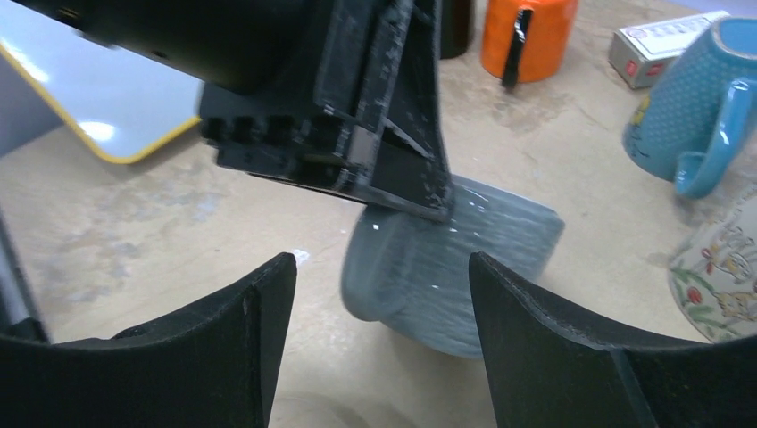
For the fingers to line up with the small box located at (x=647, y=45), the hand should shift 25 cm to the right.
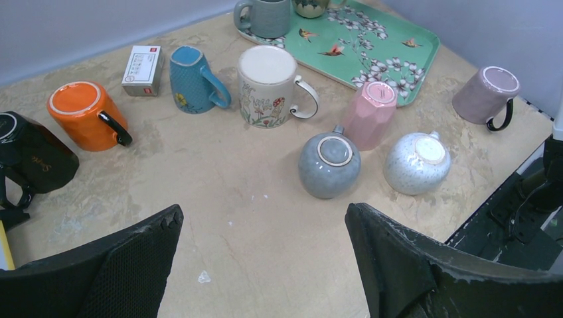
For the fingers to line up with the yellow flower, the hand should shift 18 cm to the left.
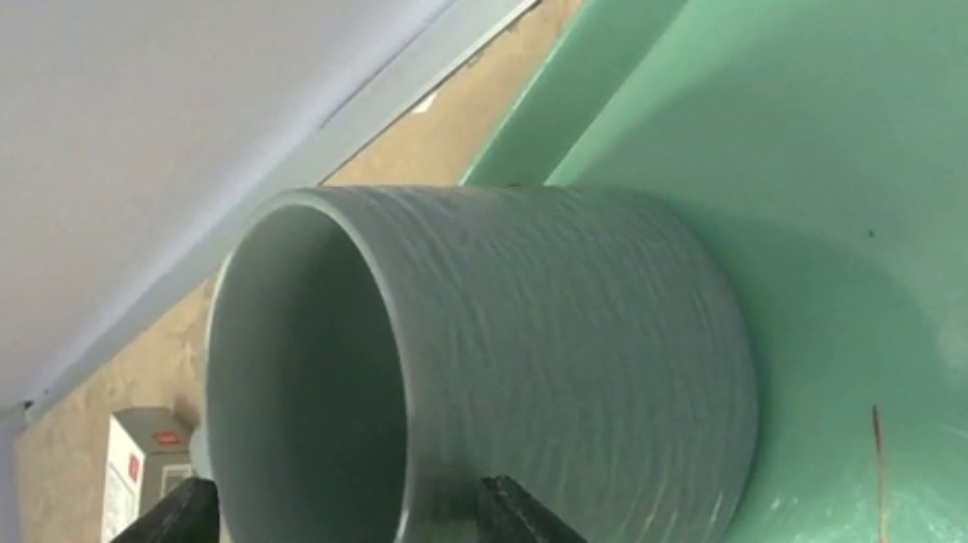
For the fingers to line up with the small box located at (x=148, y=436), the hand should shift 10 cm to the left.
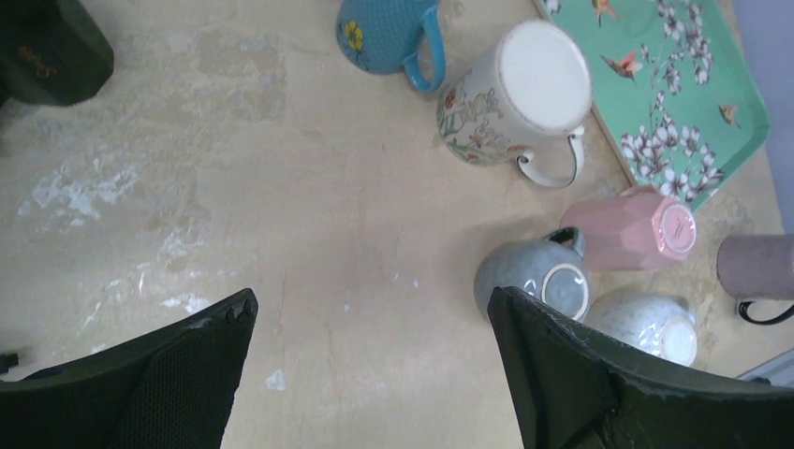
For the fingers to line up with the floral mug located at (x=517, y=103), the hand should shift 10 cm to the right.
